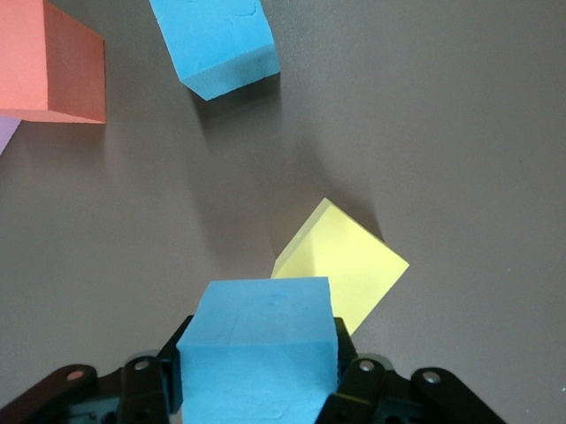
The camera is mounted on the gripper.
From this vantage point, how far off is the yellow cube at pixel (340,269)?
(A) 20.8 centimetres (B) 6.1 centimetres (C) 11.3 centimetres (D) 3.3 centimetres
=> (A)
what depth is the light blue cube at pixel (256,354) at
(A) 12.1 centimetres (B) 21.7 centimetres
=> (A)
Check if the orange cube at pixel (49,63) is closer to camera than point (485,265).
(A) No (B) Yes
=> (B)
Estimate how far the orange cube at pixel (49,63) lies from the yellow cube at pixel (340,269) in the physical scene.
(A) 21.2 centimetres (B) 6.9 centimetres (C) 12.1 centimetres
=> (A)
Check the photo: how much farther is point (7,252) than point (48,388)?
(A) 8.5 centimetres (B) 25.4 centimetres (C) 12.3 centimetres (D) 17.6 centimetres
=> (D)
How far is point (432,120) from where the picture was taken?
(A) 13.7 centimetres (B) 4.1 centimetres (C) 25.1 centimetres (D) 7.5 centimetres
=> (C)
